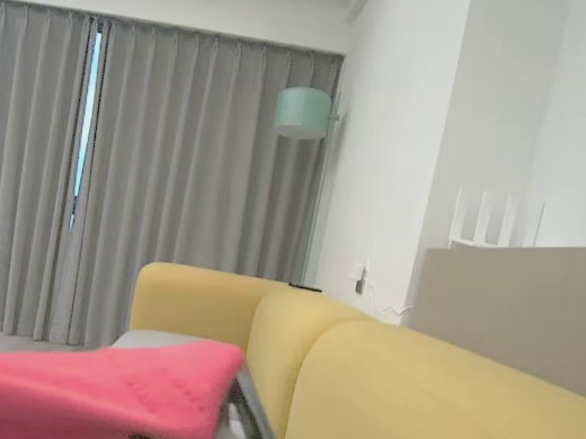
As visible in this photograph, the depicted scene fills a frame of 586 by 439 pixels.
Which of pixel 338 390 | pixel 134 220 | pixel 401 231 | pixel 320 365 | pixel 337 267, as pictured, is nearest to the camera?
pixel 338 390

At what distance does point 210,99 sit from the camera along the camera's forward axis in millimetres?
3498

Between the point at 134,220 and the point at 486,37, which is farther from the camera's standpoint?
the point at 134,220

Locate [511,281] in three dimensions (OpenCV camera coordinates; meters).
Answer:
(0.425, 0.129, 1.179)

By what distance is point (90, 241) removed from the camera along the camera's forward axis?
332.9cm

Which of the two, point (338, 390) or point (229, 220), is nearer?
point (338, 390)

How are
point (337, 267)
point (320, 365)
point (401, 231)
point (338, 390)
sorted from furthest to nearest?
1. point (337, 267)
2. point (401, 231)
3. point (320, 365)
4. point (338, 390)

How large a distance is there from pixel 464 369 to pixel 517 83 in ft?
3.765

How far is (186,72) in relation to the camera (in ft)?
11.457

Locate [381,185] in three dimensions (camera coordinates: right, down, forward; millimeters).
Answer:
(316, -117, 2196)

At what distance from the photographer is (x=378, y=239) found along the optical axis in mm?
2062

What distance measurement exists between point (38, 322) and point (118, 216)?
0.838 meters

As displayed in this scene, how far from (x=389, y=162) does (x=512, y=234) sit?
0.599m

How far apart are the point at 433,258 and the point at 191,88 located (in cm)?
231.0

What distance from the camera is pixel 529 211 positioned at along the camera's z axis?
1.662 meters

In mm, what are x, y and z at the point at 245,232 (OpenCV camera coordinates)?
(-296, 79, 3468)

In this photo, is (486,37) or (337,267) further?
(337,267)

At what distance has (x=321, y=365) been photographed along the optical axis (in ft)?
4.000

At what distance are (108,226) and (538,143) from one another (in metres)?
2.431

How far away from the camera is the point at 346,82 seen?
340.1 cm

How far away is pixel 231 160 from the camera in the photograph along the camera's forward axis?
348.8 cm

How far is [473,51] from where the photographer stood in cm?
172.2

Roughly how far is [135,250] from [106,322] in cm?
48.8
